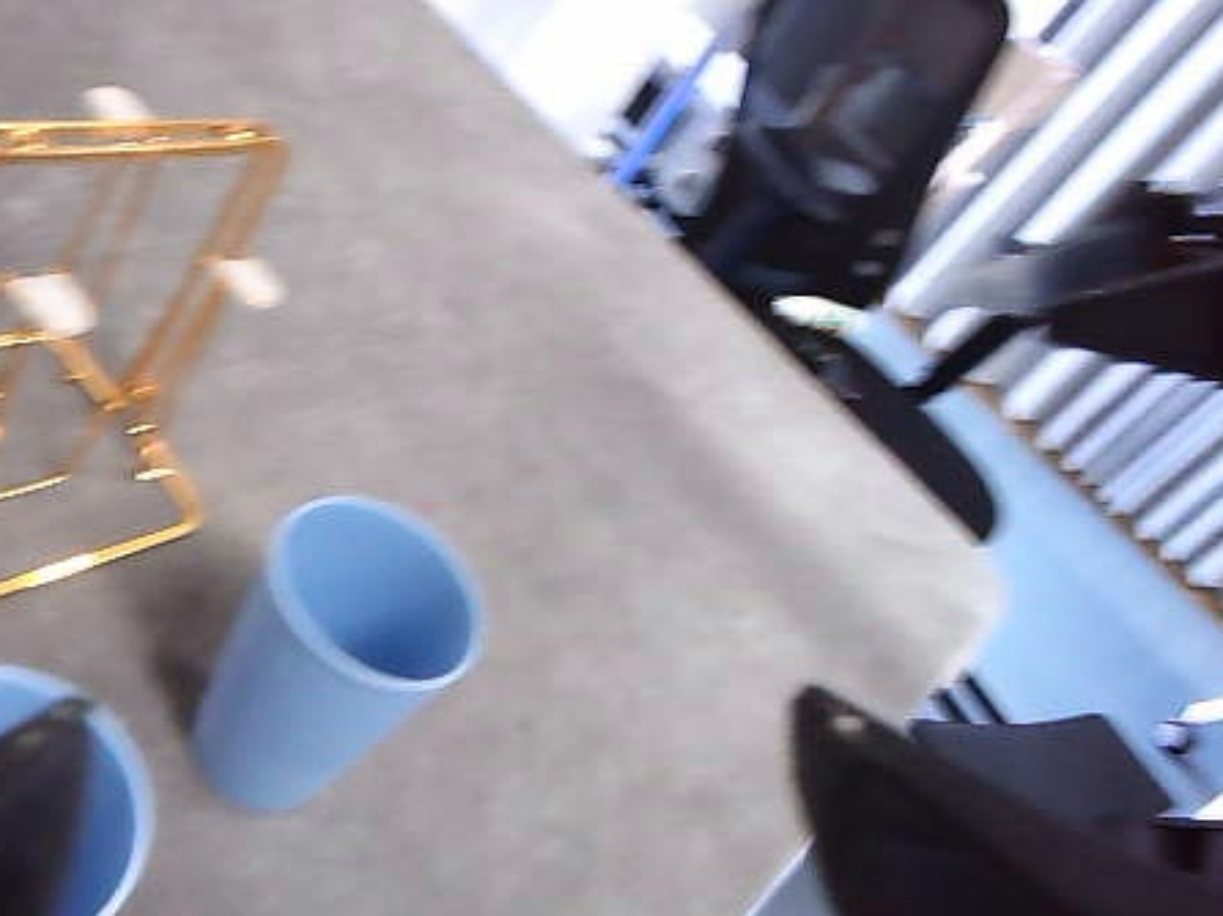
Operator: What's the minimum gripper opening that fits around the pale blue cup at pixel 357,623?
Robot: Width-wise, the pale blue cup at pixel 357,623 comes in at 7.1 centimeters.
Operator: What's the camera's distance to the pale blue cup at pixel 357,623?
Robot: The pale blue cup at pixel 357,623 sits 48.5 centimeters from the camera.
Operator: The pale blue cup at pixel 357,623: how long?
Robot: Physically, the pale blue cup at pixel 357,623 is about 12.3 centimeters in length.
